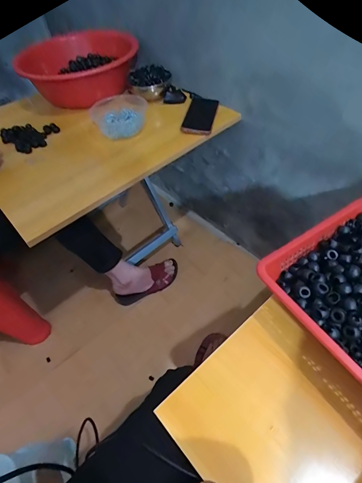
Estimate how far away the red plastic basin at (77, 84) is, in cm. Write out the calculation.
Endpoints: (13, 68), (138, 42)
Actual span ≈ 42.0 cm
Apparent span = sqrt((138 - 13)^2 + (68 - 42)^2) = 128 px
Focal length ≈ 300 px
Depth = focal length * actual span / apparent span = 300 * 42.0 / 128 = 98.4 cm
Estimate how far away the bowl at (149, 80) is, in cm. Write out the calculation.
Endpoints: (128, 79), (171, 79)
Actual span ≈ 12.8 cm
Apparent span = 171 - 128 = 43 px
Depth = focal length * actual span / apparent span = 300 * 12.8 / 43 = 89.3 cm
